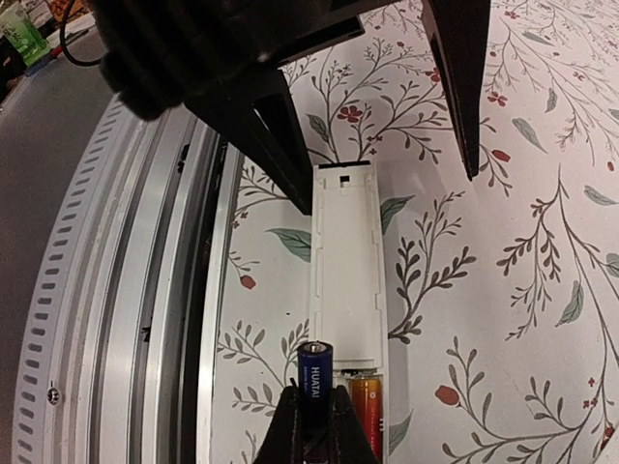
How far is the point at (139, 250) from me, looking through this camera (centimeters)? Answer in JSON.
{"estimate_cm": 17.6}
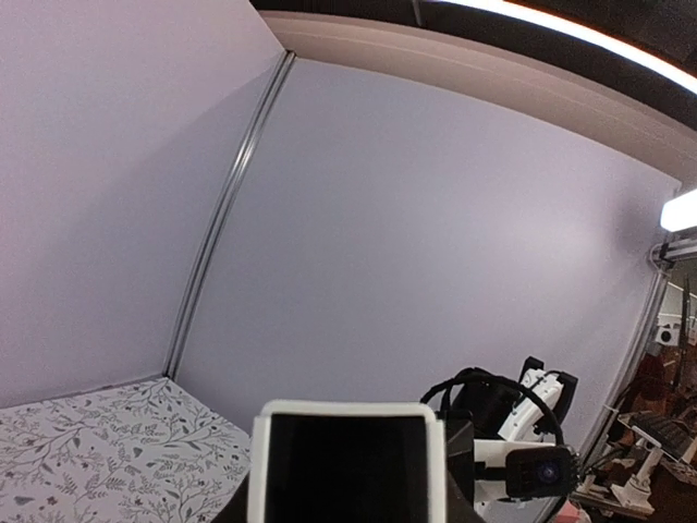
How far is the point at (467, 331) from me, looking through this camera (centimeters)? Answer in JSON.
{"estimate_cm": 73.7}
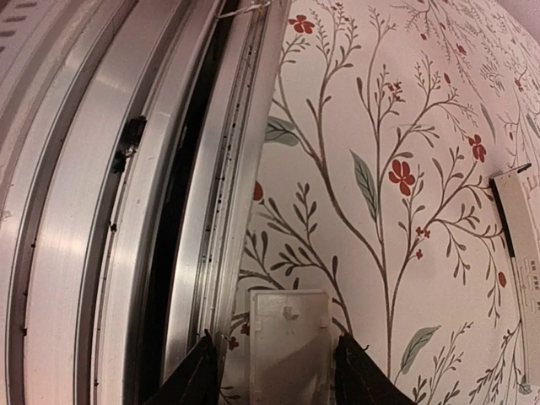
How far is the point at (518, 172) from me, looking through this camera (centimeters)? Answer in JSON.
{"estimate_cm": 12.0}
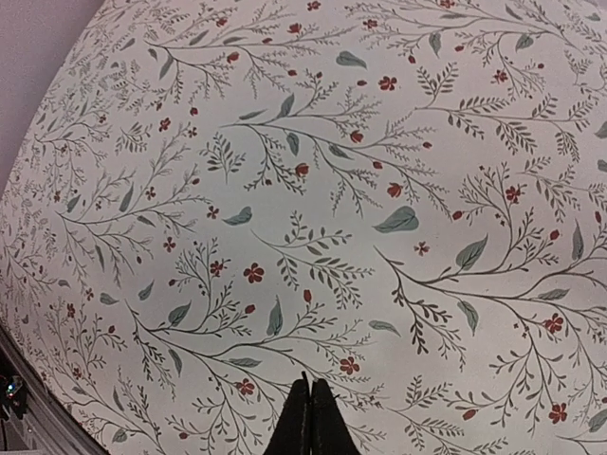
How far is the point at (83, 387) from me, looking through this camera (centimeters)? Answer in JSON.
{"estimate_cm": 28.6}
